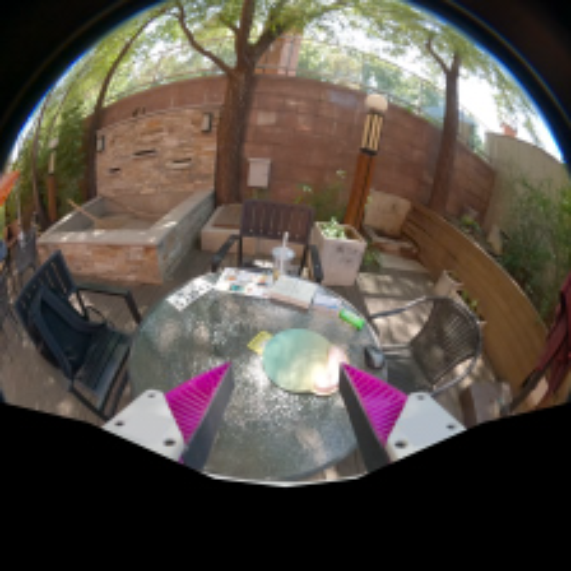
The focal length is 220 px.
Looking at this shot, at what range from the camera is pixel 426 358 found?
1.008m

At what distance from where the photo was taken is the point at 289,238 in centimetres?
152.4

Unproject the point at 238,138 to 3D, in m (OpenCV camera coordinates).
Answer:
(-0.687, -2.110, 2.672)

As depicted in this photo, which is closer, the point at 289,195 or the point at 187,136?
the point at 187,136

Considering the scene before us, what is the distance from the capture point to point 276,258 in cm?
87.7

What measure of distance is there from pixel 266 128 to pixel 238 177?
91.3 centimetres

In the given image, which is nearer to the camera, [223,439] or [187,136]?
[223,439]

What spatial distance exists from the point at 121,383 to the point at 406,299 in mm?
2589

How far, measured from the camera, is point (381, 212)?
134.11 inches

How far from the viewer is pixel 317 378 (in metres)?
0.562

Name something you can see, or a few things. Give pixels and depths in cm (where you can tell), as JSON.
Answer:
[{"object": "round glass-topped table", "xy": [256, 434]}, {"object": "red brick wall", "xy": [281, 128], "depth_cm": 278.8}, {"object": "low masonry block", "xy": [123, 235], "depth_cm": 164.8}, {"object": "white square planter", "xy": [337, 253], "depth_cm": 200.7}, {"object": "wooden bench", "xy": [485, 281]}]

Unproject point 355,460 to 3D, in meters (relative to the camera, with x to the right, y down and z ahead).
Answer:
(0.393, 0.989, 0.907)

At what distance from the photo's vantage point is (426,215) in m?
2.845

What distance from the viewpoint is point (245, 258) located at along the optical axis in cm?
251.2

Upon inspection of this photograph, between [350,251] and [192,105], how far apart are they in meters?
3.067

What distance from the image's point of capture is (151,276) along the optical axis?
180.7 centimetres

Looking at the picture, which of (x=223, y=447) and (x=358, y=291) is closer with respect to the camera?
(x=223, y=447)

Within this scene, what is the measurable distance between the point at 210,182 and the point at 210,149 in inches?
21.12
